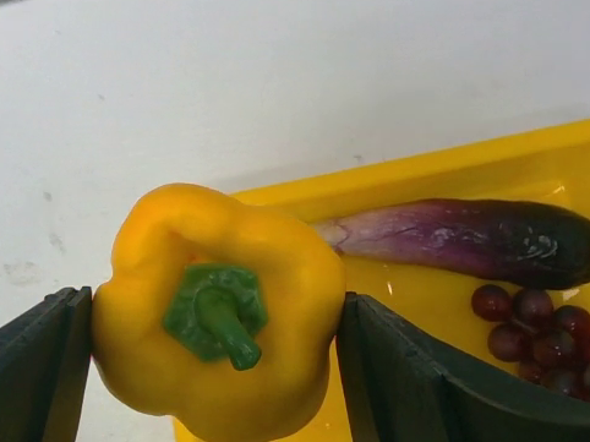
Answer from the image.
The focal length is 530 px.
Tell me how wide the yellow-orange bell pepper is.
(1) 10 cm
(2) 6 cm
(3) 4 cm
2

The yellow-orange bell pepper vs the dark purple eggplant, which is nearer the lens?
(1) the yellow-orange bell pepper
(2) the dark purple eggplant
1

